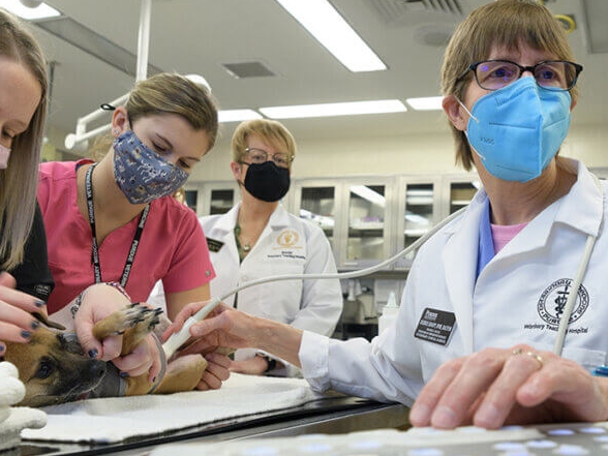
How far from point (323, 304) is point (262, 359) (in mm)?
861

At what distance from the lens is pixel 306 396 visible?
1.25 m

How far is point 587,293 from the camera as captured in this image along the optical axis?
3.49 feet

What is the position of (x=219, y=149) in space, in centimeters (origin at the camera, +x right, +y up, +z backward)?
(-88, 82, -717)

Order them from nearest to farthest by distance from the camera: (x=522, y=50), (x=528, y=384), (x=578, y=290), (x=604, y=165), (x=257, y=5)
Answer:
(x=528, y=384) < (x=578, y=290) < (x=522, y=50) < (x=257, y=5) < (x=604, y=165)

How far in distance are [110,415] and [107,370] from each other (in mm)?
141

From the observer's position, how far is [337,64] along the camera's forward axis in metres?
4.78

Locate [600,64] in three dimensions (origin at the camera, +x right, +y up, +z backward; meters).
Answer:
(2.01, 1.11, -4.44)

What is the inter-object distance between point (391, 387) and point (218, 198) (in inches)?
225

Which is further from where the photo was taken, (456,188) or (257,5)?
(456,188)

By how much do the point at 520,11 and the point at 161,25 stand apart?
348 cm

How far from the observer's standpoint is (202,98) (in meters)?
1.71

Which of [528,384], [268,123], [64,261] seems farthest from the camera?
[268,123]

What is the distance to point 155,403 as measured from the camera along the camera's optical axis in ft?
3.60

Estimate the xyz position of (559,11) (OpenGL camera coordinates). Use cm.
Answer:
(145, 122, -373)

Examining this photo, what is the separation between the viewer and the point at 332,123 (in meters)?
6.31

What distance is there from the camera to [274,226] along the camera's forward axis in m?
3.01

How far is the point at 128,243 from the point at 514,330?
970 mm

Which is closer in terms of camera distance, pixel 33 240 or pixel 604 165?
pixel 33 240

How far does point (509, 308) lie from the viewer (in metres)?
1.16

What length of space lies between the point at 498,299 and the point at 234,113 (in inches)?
201

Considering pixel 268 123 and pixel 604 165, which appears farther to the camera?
pixel 604 165

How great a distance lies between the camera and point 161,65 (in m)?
5.10
